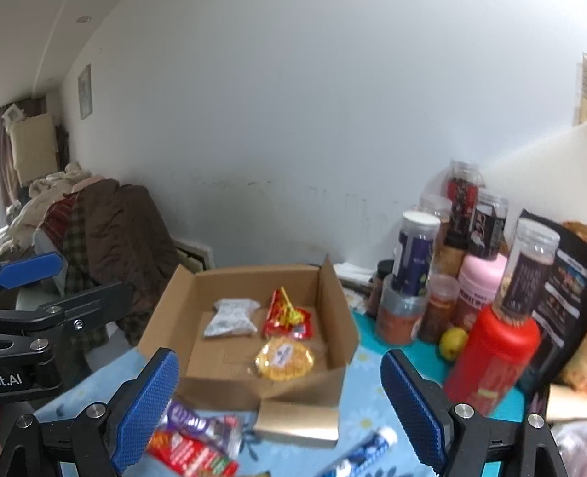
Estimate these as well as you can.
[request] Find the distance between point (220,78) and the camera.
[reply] Around 0.731 metres.
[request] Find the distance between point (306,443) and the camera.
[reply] Around 0.271 metres.
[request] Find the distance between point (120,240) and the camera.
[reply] Around 0.778 metres.
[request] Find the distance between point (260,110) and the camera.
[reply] Around 0.695 metres.
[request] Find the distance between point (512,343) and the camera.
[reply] Around 0.236 metres.
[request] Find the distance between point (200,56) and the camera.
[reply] Around 0.743 metres.
